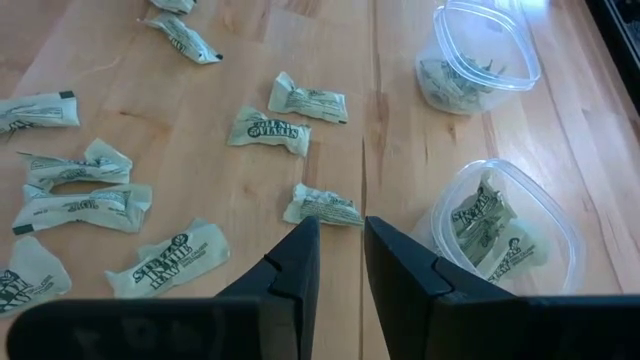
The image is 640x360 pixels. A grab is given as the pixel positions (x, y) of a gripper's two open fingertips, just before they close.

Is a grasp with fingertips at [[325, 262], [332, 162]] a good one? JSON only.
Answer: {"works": true}

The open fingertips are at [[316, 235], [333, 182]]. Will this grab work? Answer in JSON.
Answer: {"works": true}

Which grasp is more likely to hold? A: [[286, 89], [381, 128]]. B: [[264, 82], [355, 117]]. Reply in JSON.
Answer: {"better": "B", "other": "finger_hits_object"}

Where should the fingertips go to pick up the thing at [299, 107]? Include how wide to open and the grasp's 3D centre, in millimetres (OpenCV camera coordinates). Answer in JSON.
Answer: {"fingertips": [[260, 81], [358, 121]], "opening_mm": 79, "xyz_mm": [-5, -57, 246]}

